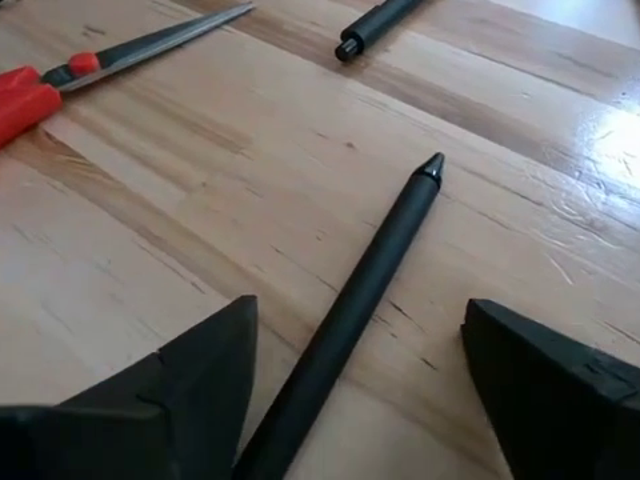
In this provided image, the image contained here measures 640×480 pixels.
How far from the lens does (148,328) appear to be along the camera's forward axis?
11.4 centimetres

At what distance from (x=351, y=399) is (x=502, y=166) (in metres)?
0.093

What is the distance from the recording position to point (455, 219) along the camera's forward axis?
13.4cm

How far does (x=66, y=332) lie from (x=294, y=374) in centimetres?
6.2

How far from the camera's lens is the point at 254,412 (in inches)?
4.04

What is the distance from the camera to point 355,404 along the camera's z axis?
104mm

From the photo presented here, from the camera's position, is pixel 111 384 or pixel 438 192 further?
pixel 438 192

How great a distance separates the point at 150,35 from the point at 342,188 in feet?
0.372

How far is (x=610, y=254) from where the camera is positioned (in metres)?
0.127

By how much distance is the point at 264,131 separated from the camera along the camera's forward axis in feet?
0.508

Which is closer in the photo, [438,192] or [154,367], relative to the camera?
[154,367]

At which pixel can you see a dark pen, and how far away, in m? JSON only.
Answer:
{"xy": [355, 300], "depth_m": 0.111}

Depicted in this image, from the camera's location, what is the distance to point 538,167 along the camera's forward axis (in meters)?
0.146

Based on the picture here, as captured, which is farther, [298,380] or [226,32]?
[226,32]

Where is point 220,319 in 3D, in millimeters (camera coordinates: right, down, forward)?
(-21, 17, 92)

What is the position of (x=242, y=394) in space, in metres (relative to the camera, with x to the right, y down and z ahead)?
(-0.016, 0.032, 0.092)

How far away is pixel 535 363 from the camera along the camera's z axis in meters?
0.075

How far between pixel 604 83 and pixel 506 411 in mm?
149
